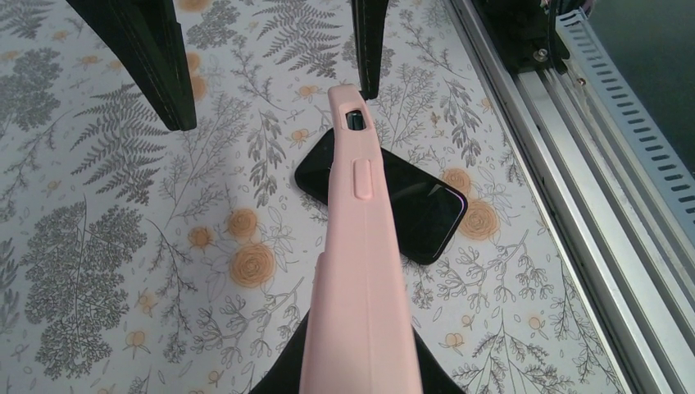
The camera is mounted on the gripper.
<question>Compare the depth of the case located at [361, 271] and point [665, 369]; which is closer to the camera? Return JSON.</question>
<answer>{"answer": "case located at [361, 271]"}</answer>
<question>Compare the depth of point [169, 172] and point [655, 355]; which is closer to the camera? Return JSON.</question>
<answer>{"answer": "point [655, 355]"}</answer>
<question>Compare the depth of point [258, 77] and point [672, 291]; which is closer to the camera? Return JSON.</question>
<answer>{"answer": "point [672, 291]"}</answer>
